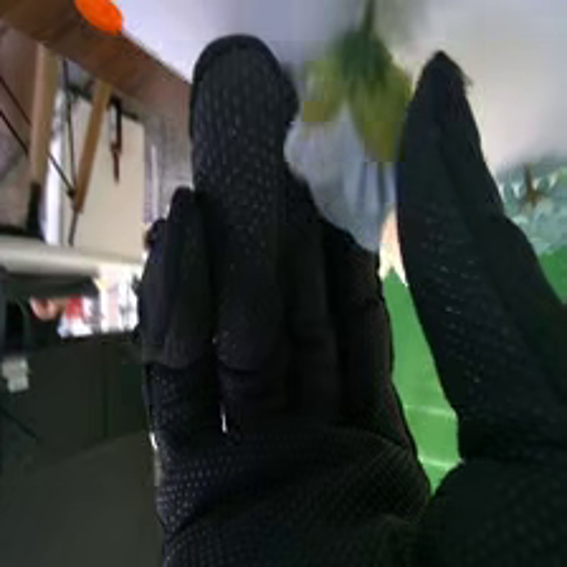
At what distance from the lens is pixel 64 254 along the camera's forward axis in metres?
0.506

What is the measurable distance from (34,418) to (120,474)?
194 millimetres

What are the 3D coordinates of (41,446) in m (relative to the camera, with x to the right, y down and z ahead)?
(-0.508, 0.193, 0.588)

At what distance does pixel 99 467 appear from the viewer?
26.22 inches

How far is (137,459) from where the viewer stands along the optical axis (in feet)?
2.420

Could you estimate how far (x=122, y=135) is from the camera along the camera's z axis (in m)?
1.937

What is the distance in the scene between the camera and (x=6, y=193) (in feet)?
2.522

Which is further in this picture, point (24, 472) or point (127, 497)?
point (127, 497)

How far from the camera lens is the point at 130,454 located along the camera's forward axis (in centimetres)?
72.2

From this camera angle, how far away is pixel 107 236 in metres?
1.837

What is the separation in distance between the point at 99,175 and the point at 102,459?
149.3 cm

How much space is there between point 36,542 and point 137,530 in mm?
207

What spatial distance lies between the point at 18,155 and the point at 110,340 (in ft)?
1.237

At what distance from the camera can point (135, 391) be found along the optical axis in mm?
736

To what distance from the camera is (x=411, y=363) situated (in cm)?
104.6

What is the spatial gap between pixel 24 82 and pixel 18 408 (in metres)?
0.435

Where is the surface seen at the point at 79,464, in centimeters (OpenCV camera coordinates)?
(-46.3, 23.1, 63.5)

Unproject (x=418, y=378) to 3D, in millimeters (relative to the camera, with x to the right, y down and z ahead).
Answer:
(473, 195, 1017)

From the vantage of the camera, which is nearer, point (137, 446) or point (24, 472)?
point (24, 472)

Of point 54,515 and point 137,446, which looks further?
point 137,446

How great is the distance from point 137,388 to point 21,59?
0.512 m
